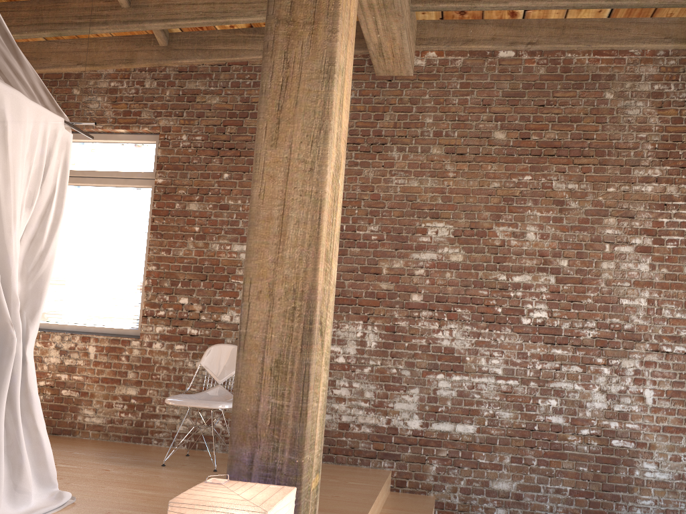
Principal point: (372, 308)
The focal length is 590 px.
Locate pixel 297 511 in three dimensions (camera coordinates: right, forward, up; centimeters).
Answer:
(-26, 207, -72)

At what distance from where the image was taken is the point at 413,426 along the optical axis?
4.63 m

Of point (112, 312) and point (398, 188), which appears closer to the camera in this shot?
point (398, 188)

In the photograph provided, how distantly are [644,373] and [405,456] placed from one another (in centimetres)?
190

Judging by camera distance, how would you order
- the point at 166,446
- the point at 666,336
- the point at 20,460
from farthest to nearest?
1. the point at 166,446
2. the point at 666,336
3. the point at 20,460

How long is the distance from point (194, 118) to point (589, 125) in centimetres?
326

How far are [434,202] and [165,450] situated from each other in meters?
2.94

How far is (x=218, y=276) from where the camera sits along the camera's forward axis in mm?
4949

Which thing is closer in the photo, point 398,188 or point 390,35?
point 390,35

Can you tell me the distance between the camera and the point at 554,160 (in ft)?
15.1

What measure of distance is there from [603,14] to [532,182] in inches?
53.7

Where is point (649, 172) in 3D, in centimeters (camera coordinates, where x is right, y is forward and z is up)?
(210, 450, 103)

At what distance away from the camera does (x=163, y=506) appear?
10.8 feet

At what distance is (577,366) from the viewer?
4.48 meters

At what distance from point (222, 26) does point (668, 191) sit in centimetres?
385

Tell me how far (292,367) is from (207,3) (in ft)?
11.6

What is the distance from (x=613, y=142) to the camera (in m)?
4.55

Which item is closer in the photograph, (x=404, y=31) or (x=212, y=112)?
(x=404, y=31)

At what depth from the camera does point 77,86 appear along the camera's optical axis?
5.25 meters

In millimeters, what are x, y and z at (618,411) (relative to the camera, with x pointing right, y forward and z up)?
(1839, 4418, -777)

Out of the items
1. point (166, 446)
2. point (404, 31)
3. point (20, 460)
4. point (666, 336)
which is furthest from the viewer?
point (166, 446)

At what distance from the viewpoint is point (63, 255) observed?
528 cm

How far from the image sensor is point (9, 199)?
2.86 metres
